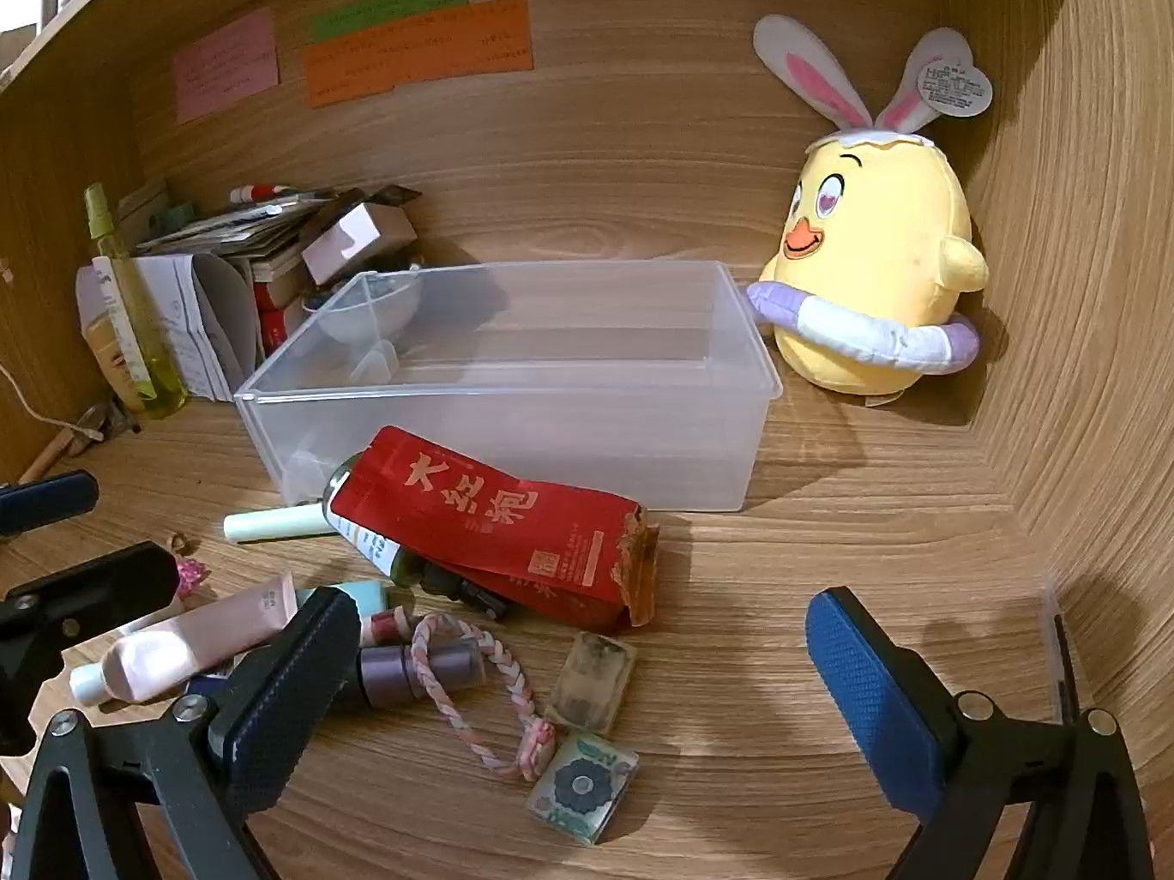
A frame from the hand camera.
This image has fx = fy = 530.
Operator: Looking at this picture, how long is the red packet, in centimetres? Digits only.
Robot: 13.3
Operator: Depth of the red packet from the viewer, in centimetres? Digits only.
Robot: 20.2
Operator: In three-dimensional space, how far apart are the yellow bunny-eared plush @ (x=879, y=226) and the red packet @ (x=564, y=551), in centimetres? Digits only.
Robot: 23.8
